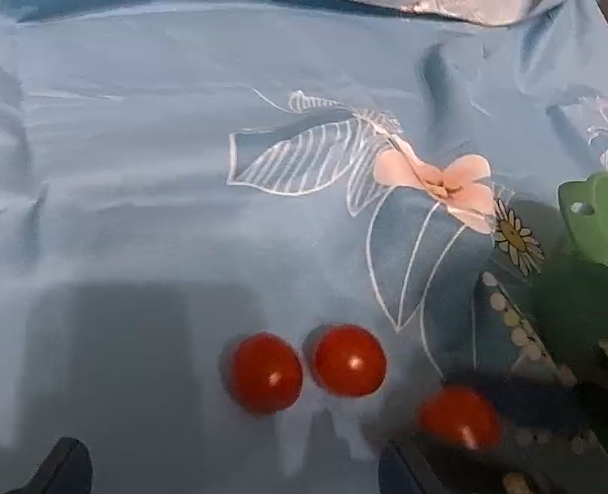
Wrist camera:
(1) Measure how much further back the point at x=216, y=256 is relative to the point at x=262, y=473. Give it in mm.
Solution: 51
(2) If you measured straight from the point at x=289, y=2 to the point at x=216, y=256 with a ruler, what would you get? Give it in mm.
Solution: 379
(3) Could you tell me how far apart the point at x=231, y=30 and the point at x=585, y=108 really are? Give it in mm.
Solution: 531
(4) Check whether the distance from the camera to the point at x=585, y=108 is below 1300 millimeters. Answer yes or no.
Solution: yes
(5) distance camera the point at x=231, y=30
Give it in mm.
Solution: 368
